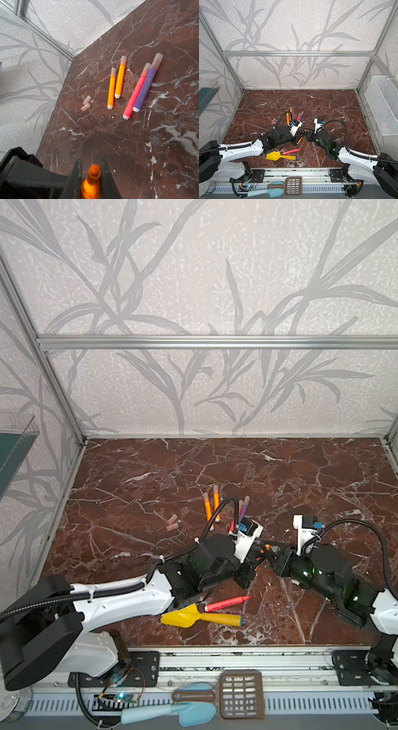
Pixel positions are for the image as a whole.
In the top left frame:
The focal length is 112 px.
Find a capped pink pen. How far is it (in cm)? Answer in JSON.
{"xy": [134, 96], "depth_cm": 25.4}
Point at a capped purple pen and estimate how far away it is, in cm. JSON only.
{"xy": [146, 88], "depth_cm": 24.2}
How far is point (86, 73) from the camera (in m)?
0.53
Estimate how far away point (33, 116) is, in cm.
67.9
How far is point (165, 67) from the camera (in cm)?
24.1
